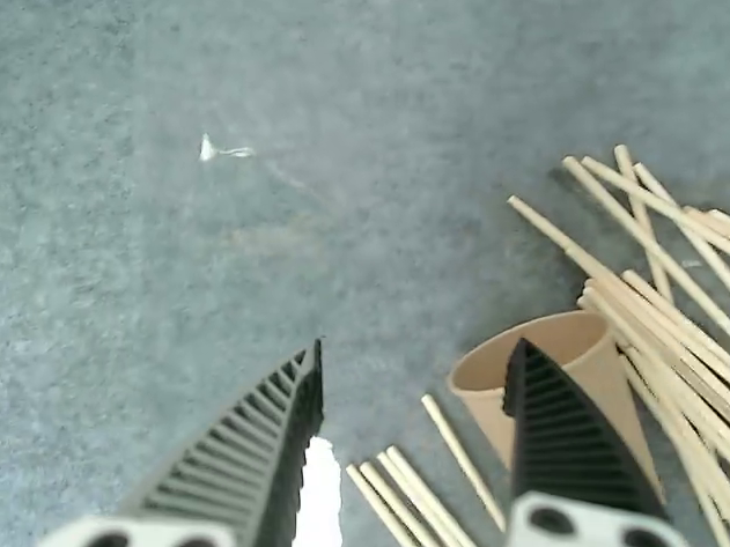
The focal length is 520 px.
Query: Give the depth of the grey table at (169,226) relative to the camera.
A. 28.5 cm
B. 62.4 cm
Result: A
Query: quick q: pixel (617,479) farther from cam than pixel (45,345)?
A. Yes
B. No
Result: B
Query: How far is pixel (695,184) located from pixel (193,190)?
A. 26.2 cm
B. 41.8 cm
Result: A
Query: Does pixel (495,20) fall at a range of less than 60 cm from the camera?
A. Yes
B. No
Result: A
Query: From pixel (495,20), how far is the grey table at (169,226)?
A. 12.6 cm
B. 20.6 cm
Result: B
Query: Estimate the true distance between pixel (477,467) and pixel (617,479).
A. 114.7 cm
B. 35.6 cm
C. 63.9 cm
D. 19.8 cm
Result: D
